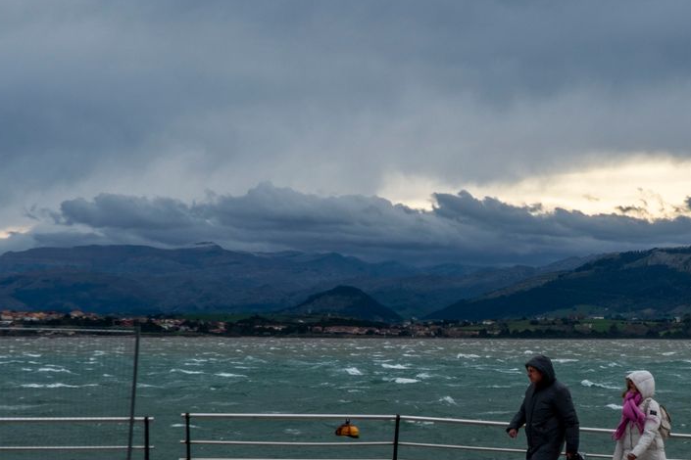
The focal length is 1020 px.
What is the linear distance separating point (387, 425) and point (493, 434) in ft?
16.1

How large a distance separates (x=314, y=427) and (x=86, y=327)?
38460mm

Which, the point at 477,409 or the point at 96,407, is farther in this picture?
the point at 477,409

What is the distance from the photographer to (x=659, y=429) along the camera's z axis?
1036 cm

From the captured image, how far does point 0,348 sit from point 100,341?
1815 mm

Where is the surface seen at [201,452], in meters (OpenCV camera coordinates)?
(-5.64, 8.73, 39.54)

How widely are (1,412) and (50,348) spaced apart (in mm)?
1698

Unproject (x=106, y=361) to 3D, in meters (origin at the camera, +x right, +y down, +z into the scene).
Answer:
(-2.94, 1.62, 12.45)

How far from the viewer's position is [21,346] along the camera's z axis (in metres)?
11.8

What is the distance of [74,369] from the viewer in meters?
12.5

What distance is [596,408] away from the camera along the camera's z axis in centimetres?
6325

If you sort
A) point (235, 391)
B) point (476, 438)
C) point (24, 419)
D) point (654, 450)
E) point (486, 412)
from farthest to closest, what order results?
point (235, 391) → point (486, 412) → point (476, 438) → point (24, 419) → point (654, 450)

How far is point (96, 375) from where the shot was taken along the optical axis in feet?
41.5

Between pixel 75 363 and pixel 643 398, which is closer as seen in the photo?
pixel 643 398

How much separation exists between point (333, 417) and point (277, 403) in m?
54.7

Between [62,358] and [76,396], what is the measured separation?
1.82 ft

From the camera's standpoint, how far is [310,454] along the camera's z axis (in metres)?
38.8

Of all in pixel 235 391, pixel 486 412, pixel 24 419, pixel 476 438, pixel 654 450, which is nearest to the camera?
pixel 654 450

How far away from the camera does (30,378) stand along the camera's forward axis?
13.0m

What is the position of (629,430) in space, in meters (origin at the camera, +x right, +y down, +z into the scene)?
(2.93, 2.07, 10.46)

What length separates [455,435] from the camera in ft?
152

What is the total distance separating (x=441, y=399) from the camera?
6835cm

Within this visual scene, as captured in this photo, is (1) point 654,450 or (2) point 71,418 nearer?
(1) point 654,450
